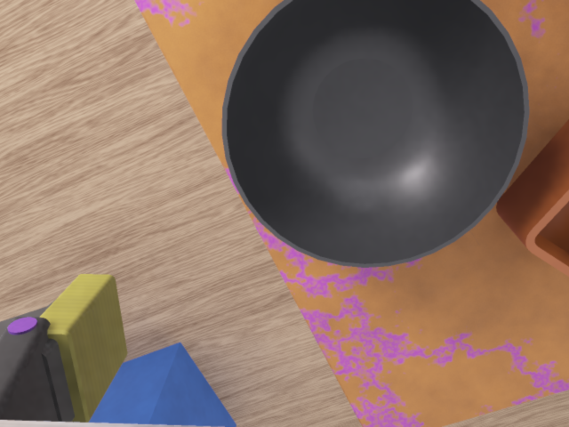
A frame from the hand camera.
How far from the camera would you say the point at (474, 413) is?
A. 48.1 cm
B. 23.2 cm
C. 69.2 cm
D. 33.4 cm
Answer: A.
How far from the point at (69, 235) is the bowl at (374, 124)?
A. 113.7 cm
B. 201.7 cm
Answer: A.
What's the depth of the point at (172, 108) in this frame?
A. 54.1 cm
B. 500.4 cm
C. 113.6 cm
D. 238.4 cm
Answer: C.
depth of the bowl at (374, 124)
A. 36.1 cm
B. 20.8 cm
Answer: A.
